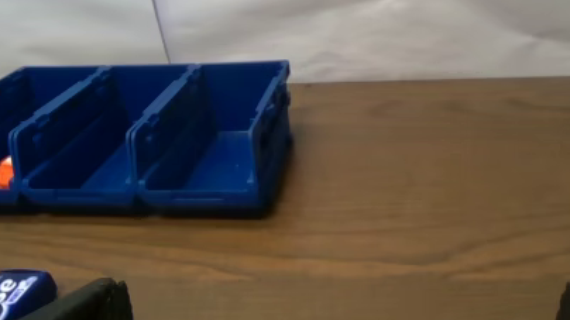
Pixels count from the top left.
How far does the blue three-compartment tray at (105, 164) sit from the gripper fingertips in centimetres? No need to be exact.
44 cm
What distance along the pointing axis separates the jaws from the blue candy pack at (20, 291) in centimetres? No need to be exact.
14 cm
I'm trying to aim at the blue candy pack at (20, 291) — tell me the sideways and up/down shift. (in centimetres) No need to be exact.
left by 21 cm, then down by 15 cm
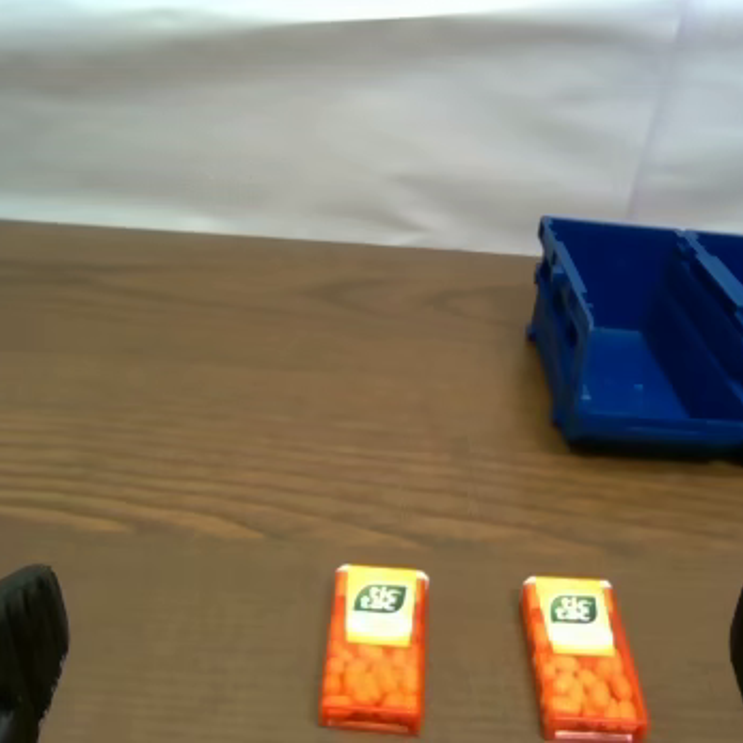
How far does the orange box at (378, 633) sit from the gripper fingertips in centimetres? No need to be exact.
19 cm
